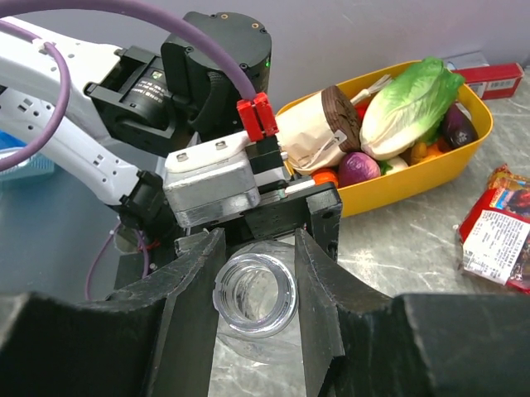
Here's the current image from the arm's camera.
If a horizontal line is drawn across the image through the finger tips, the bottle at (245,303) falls below it.
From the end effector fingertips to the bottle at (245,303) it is 32 mm.
